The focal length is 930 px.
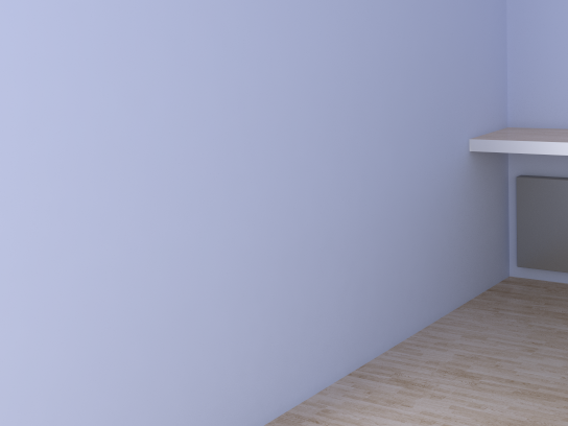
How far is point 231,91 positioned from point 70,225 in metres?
0.80

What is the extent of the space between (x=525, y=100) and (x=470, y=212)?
0.71 m

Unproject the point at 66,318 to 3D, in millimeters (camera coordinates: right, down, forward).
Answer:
(-624, 305, 2703)

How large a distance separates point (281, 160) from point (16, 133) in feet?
3.76

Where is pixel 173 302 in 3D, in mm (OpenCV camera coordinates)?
(-358, 292, 3043)

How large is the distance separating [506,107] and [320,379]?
2.02 meters

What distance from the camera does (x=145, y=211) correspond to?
292 centimetres

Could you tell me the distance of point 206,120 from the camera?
3099mm

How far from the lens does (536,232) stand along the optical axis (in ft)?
16.1

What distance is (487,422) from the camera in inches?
132

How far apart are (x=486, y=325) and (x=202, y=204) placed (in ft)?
6.08

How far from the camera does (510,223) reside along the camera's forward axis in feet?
16.6

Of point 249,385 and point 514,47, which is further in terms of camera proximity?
point 514,47

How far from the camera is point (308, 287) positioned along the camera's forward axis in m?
3.63

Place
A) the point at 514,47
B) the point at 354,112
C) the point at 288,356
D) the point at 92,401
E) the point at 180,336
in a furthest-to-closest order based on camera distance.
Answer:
the point at 514,47 → the point at 354,112 → the point at 288,356 → the point at 180,336 → the point at 92,401

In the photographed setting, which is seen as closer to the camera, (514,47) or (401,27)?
(401,27)

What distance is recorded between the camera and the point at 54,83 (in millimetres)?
2612

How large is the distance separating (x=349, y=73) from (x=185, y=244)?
111 centimetres

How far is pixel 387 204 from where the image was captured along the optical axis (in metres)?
4.04

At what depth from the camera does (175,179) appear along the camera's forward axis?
3.01m

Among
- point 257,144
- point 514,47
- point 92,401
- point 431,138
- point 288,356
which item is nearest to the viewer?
point 92,401

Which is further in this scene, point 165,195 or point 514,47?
point 514,47

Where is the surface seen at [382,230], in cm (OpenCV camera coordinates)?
(43, 8, 403)
